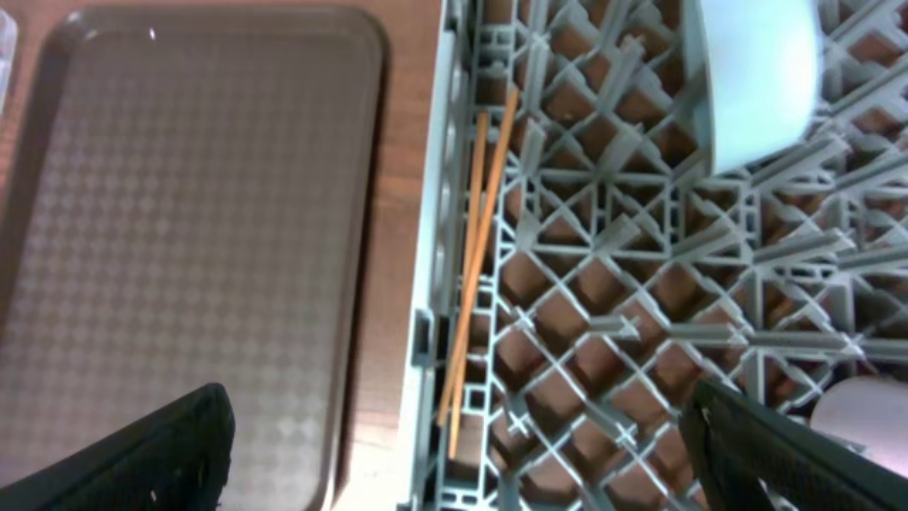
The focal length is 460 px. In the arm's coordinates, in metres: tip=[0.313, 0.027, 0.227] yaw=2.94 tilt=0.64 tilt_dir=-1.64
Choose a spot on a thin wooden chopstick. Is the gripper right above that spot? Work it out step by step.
Thin wooden chopstick: at (451, 383)
Where the gripper would land: (482, 371)
Gap right in the image ≈ -0.019 m
Gap up in the image ≈ -0.008 m
Image right, in the arm's axes = (cos(yaw), sin(yaw)) = (cos(2.94), sin(2.94)) = (-0.980, 0.200)
Image up, in the arm's axes = (-sin(yaw), cos(yaw)) = (-0.200, -0.980)
Move = gap right × image right + gap up × image up = -0.019 × (-0.980, 0.200) + (-0.008) × (-0.200, -0.980) = (0.020, 0.004) m
Goal = tip + move = (0.313, 0.027) + (0.020, 0.004) = (0.333, 0.031) m
Length of the move = √(0.020² + 0.004²) = 0.02040 m
Lined up (within 0.02 m)? 0.02040 ≥ 0.02, so no
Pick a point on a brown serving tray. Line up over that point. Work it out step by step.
Brown serving tray: at (180, 229)
Where the gripper would land: (482, 371)
Gap right in the image ≈ -0.238 m
Gap up in the image ≈ 0.105 m
Image right, in the arm's axes = (cos(yaw), sin(yaw)) = (cos(2.94), sin(2.94)) = (-0.980, 0.200)
Image up, in the arm's axes = (-sin(yaw), cos(yaw)) = (-0.200, -0.980)
Move = gap right × image right + gap up × image up = -0.238 × (-0.980, 0.200) + 0.105 × (-0.200, -0.980) = (0.212, -0.150) m
Goal = tip + move = (0.313, 0.027) + (0.212, -0.150) = (0.525, -0.123) m
Length of the move = √(0.212² + (-0.150)²) = 0.260 m
Lined up to begin with (within 0.02 m)? 0.260 ≥ 0.02, so no
